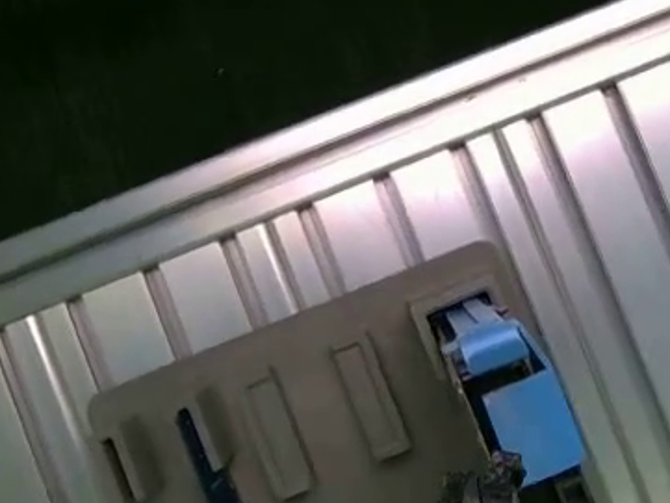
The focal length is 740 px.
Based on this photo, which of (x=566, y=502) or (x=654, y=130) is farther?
(x=654, y=130)

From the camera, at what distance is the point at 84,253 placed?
0.37 metres

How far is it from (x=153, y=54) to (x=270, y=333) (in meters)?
0.94

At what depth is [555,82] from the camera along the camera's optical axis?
34.3cm

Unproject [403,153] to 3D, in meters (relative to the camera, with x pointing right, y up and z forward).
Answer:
(0.033, 0.047, 0.351)

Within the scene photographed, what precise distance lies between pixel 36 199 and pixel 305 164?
3.150 ft

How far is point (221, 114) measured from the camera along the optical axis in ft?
3.83

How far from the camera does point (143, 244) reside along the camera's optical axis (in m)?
0.37

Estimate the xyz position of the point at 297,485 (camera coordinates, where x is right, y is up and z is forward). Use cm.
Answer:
(-1.6, -10.4, 34.2)

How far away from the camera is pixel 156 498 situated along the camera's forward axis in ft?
1.18

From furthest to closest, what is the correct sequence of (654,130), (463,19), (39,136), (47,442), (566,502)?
1. (39,136)
2. (463,19)
3. (47,442)
4. (654,130)
5. (566,502)

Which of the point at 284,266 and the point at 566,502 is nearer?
the point at 566,502

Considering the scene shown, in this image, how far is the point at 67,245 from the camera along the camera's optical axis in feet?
1.21

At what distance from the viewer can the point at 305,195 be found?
0.36m

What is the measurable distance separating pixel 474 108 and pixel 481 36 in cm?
82.9

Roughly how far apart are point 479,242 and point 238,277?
0.381 feet

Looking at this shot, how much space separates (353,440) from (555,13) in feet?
3.11

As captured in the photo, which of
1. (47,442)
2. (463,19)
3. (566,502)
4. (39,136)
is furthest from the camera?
(39,136)

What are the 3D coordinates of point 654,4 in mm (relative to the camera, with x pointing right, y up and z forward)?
(155, 120, 334)

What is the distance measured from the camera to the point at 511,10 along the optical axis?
1.11m

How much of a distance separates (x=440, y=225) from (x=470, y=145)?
0.04 metres

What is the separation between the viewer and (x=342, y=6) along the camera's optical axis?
1147 millimetres
